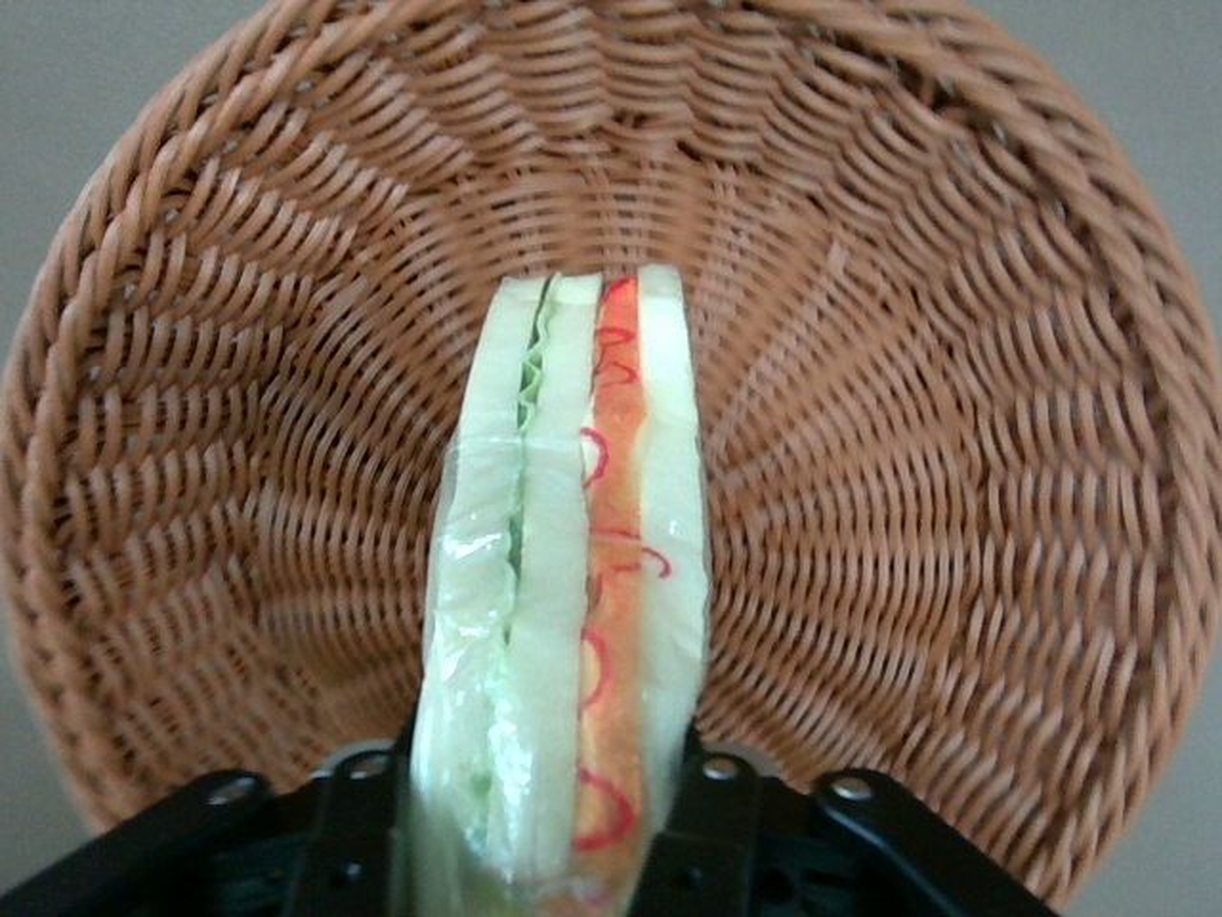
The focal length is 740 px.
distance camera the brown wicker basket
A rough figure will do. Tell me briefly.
Relative to the camera, the brown wicker basket sits at a depth of 21 cm.
